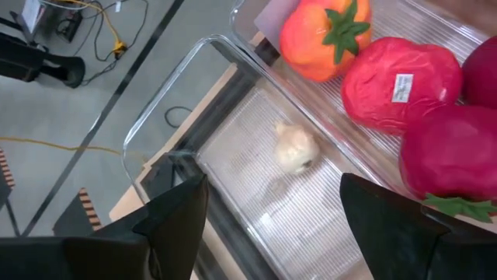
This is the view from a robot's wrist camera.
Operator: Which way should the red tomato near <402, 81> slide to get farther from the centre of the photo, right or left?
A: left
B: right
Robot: B
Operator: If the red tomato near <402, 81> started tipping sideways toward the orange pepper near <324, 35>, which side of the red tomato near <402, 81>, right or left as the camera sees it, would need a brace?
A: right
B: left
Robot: B
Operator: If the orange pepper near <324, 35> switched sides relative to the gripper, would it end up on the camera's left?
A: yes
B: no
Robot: A
